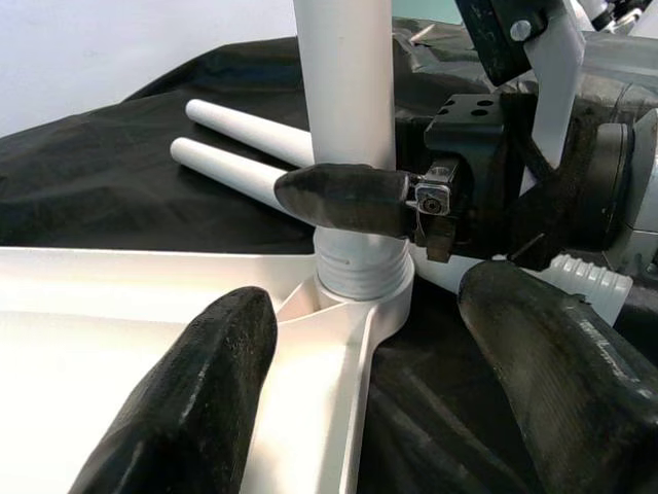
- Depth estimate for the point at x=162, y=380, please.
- The depth is 63 mm.
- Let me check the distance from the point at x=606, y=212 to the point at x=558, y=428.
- That's roughly 101 mm.
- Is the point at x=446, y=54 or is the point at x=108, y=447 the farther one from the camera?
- The point at x=446, y=54 is further.
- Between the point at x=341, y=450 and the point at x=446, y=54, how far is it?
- The distance is about 434 mm.
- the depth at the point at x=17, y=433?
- Somewhere near 183 mm.
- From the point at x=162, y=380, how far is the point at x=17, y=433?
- Best guess: 177 mm.
